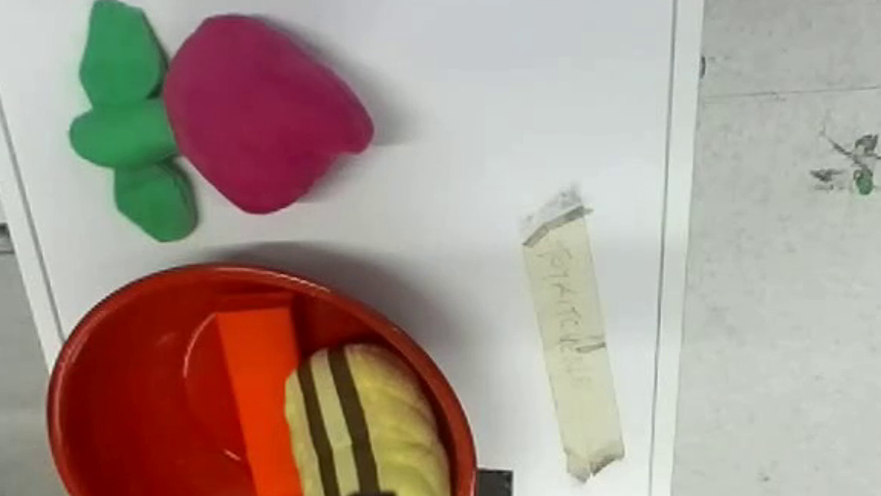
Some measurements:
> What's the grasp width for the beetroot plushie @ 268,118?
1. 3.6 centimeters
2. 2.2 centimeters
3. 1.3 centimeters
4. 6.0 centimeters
4.
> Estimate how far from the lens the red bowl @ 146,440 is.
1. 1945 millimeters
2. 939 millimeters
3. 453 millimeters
3.
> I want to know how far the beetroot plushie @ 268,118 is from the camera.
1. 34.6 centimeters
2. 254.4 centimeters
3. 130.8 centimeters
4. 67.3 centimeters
1.
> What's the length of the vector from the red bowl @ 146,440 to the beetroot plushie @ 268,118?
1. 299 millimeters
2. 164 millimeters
2.
